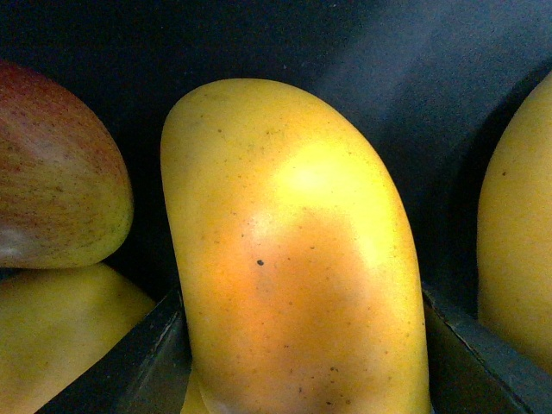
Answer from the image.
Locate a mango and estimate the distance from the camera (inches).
293,260, 2.8 inches
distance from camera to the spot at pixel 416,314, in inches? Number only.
3.0
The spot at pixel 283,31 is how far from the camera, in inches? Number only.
4.3
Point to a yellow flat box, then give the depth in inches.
Can't see any yellow flat box.
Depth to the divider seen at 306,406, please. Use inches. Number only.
Not in view.
